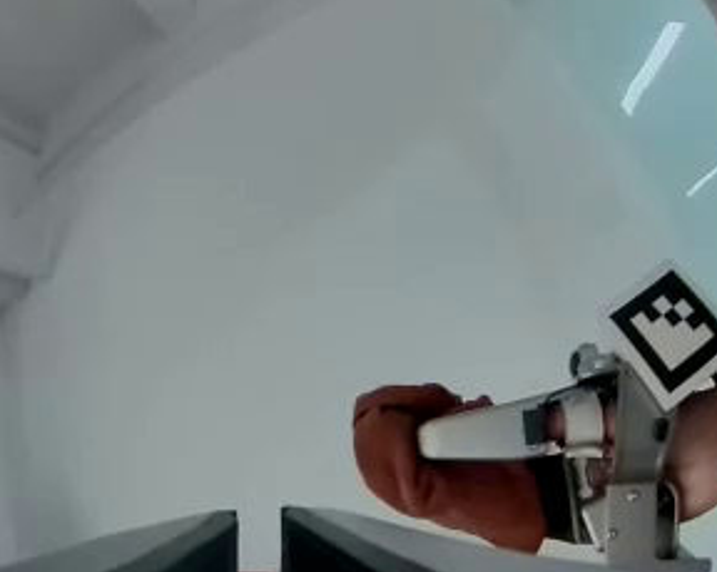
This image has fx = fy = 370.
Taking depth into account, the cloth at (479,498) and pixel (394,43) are 137.3 centimeters apart.
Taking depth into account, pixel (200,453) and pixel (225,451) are 9.0 centimeters apart.
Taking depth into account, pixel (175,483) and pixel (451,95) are 142.0 centimeters apart.
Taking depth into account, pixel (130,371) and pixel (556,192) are 136.8 centimeters apart.
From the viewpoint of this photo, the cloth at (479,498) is 21.8 centimeters away.
